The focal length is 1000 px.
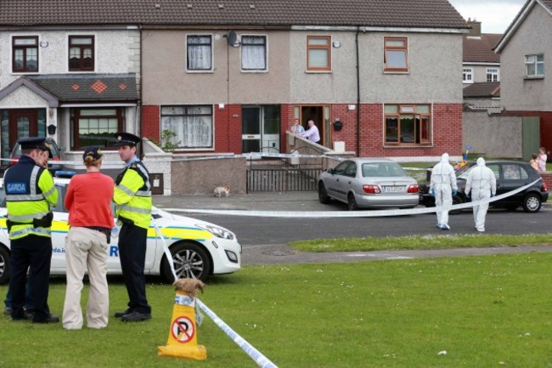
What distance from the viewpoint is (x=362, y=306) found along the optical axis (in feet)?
36.5

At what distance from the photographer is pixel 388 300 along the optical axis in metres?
11.6

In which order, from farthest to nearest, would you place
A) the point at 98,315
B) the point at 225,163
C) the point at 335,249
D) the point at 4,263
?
the point at 225,163 > the point at 335,249 > the point at 4,263 > the point at 98,315

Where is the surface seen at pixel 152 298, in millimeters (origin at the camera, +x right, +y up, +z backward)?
(-1476, -1369, -11953)

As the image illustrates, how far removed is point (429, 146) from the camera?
39.9 metres

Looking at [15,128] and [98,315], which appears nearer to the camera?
[98,315]

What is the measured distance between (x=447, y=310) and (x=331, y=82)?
28.1 metres

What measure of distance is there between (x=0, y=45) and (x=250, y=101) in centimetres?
936

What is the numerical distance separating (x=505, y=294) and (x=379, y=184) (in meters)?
13.8

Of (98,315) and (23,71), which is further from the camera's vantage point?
(23,71)

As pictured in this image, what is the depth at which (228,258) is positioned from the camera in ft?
44.5

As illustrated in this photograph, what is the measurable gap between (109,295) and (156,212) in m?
1.96

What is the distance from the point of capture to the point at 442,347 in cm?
874

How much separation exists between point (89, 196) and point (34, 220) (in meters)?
0.65

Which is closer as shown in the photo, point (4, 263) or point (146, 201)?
point (146, 201)

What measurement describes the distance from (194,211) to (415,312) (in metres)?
6.83

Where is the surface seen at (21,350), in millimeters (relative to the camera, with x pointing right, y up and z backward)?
(-2166, -1418, -8523)

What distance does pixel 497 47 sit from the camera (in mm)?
51719

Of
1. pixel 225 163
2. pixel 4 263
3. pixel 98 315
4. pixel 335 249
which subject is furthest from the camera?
pixel 225 163

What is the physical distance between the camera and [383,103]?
3903 cm

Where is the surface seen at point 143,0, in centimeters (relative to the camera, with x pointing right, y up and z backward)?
(-503, 694, -3788)

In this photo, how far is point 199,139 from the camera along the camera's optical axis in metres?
37.8

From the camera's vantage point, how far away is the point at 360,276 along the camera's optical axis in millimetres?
14180
